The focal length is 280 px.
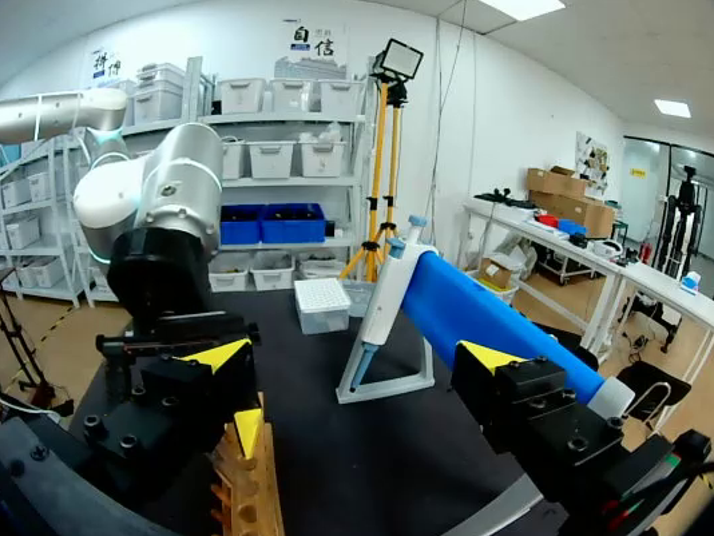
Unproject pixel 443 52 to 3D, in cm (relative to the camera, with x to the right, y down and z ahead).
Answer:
(83.5, -203.1, 202.0)

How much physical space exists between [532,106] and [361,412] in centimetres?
360.7

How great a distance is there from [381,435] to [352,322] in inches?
11.71

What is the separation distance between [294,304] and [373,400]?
343mm

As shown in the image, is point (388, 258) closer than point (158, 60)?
Yes

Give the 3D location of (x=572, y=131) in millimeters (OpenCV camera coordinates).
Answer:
(3047, -1829, 2735)

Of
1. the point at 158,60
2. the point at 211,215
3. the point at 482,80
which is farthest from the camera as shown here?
the point at 482,80

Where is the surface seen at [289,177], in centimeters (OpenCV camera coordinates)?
(-41.9, -55.8, 164.6)

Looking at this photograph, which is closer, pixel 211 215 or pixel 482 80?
pixel 211 215

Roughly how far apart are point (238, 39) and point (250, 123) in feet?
2.693

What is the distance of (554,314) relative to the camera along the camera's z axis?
6.558 feet

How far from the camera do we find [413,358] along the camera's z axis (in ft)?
1.691

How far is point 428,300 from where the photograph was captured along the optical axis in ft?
0.845

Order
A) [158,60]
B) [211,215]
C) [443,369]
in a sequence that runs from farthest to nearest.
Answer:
[158,60] > [443,369] > [211,215]

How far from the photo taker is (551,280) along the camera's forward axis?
2.646 meters

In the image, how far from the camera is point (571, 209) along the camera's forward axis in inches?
89.83

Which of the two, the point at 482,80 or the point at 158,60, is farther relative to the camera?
the point at 482,80

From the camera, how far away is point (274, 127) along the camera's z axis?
74.08 inches

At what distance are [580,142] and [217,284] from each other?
186.43 inches

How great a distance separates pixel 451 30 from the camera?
192.5cm

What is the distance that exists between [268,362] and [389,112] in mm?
2226

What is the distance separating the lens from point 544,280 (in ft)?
8.660

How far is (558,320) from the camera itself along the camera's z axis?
6.281 feet
